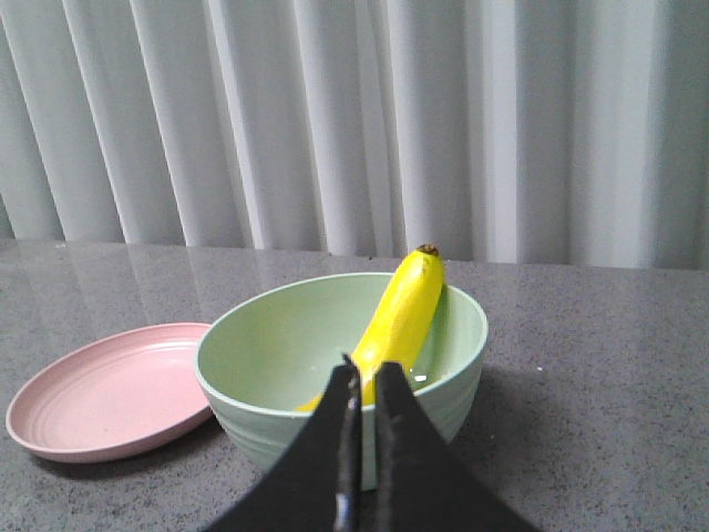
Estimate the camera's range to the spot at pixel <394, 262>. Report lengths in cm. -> 76.6 cm.
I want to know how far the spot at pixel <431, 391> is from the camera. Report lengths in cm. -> 28.7 cm.
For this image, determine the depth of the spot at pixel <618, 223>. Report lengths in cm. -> 66.2 cm.
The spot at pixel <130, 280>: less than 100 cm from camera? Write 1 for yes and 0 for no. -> 1
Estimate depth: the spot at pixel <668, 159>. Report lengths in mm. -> 612 mm.
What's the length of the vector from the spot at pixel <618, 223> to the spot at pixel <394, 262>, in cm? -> 28.8 cm.
